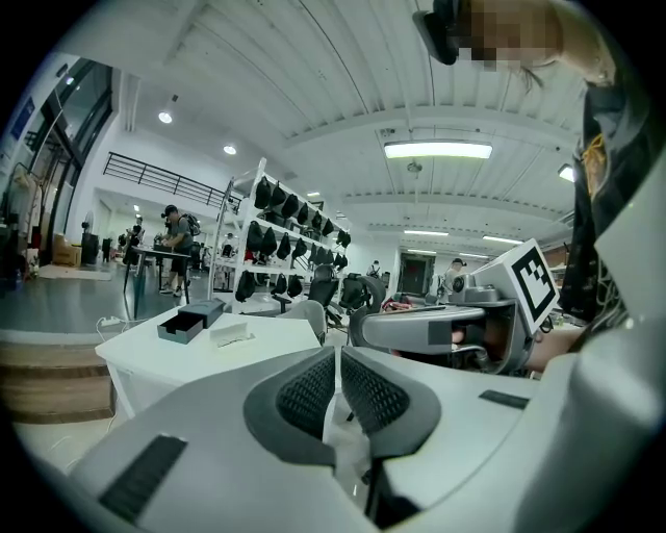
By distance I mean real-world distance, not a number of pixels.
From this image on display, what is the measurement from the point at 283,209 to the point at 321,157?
4.737 ft

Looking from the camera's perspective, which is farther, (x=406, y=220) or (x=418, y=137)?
(x=406, y=220)

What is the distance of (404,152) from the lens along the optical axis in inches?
57.46

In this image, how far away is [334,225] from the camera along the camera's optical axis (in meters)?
2.368

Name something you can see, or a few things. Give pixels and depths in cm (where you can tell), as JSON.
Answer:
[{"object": "dark box-shaped case", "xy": [188, 324]}, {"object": "white table", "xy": [261, 338], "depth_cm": 61.8}]

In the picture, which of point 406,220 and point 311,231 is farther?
point 406,220

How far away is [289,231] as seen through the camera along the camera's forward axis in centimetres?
159.5

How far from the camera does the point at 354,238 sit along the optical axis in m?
5.223

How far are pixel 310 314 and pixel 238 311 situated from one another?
24.78 inches

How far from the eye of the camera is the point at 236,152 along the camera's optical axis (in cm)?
450.6

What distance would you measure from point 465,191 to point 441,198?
18.78 inches

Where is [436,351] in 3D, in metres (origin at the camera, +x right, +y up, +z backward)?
(0.076, -0.062, -0.100)

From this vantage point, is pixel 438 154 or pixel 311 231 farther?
pixel 311 231

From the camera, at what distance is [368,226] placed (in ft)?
15.944

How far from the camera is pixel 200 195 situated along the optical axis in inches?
190.32

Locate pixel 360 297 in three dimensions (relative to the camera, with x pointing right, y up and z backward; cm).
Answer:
(56.1, -63.7, -351.4)

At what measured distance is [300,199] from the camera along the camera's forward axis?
1647 mm

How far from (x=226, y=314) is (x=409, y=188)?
3.360m
